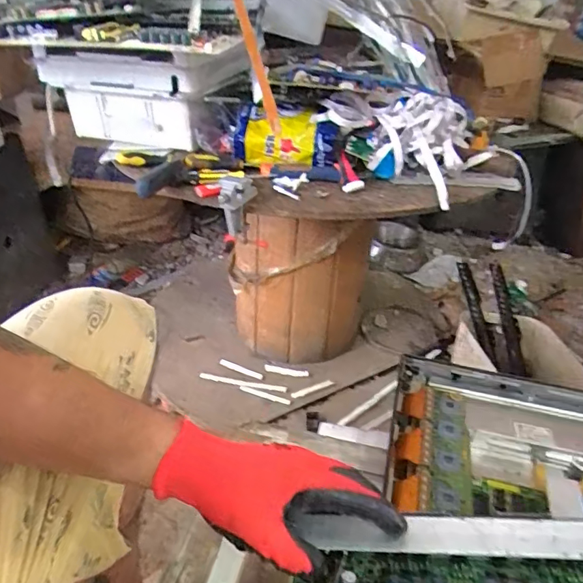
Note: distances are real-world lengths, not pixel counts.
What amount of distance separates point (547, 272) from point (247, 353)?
1.002 meters

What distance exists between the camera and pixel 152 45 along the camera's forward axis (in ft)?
2.160

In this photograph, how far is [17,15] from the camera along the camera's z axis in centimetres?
72.2

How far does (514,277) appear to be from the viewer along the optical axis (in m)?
1.495

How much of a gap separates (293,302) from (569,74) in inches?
49.22

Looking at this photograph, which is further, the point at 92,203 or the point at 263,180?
the point at 92,203

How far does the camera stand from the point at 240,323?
1129 mm

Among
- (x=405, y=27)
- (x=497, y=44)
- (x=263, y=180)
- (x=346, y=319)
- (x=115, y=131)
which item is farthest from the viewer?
(x=497, y=44)

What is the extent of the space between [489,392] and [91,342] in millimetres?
471

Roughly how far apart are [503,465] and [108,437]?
0.411 m

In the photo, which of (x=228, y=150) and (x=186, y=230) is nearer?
(x=228, y=150)

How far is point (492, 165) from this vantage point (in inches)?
32.05

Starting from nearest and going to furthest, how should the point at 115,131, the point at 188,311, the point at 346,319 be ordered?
1. the point at 115,131
2. the point at 346,319
3. the point at 188,311

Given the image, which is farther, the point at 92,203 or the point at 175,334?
the point at 92,203

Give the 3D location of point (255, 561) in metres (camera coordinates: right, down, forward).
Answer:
(-0.052, 0.386, 0.712)

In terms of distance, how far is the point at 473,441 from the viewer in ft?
1.799

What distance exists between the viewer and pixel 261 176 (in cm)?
74.1

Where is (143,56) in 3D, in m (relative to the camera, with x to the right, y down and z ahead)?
(-0.217, -0.346, 0.735)

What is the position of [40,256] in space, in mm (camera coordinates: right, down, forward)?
(-642, -89, 1274)

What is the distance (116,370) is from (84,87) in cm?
56.6

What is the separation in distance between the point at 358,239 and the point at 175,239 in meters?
0.750

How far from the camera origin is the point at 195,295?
1.295 m

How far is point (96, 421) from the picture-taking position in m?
0.366
